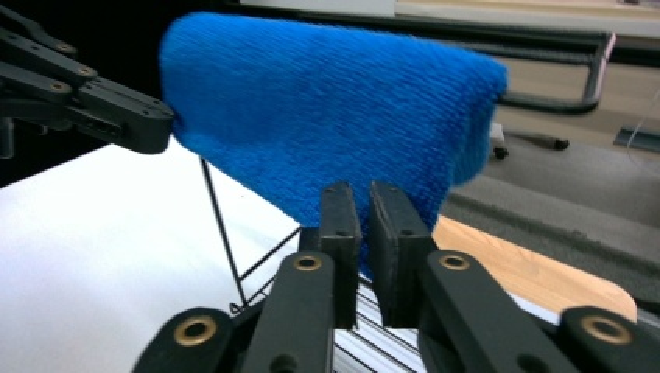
The image puts the surface at (545, 131) at a depth of 1.22 m.
From the look of it, the surface at (595, 157) is 1.66 m from the camera.
The camera sees the surface at (519, 117) at a depth of 1.25 m.
The surface at (391, 160) sits 0.12 m from the camera.
From where the picture was taken, the surface at (228, 148) is about 0.17 m away.
